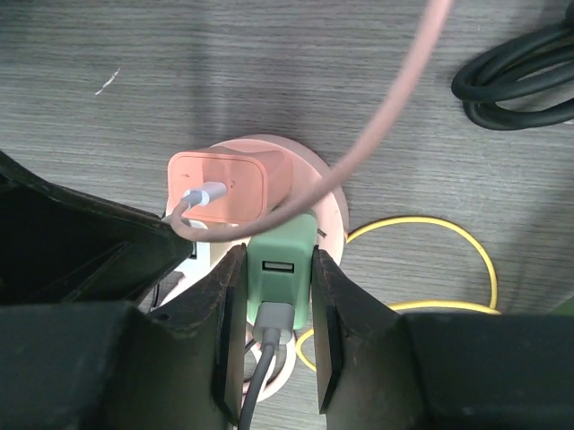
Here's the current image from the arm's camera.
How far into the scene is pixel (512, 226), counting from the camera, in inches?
7.7
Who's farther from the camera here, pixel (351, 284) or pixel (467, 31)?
pixel (467, 31)
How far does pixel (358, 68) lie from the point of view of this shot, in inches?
7.3
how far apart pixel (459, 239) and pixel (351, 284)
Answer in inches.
5.2
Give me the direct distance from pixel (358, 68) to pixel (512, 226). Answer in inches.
4.8
